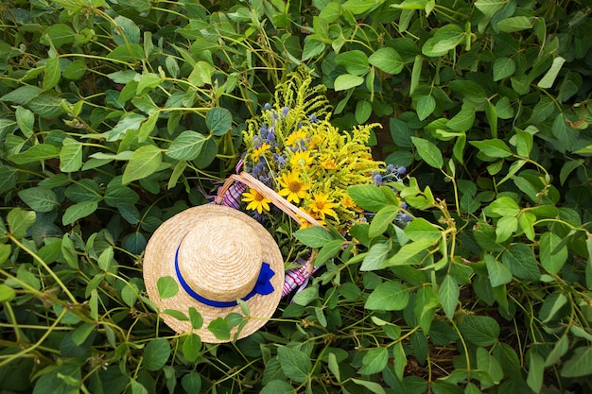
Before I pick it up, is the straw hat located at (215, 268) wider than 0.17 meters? yes
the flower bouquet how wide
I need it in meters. 0.39 meters
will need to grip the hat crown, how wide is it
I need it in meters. 0.18 meters
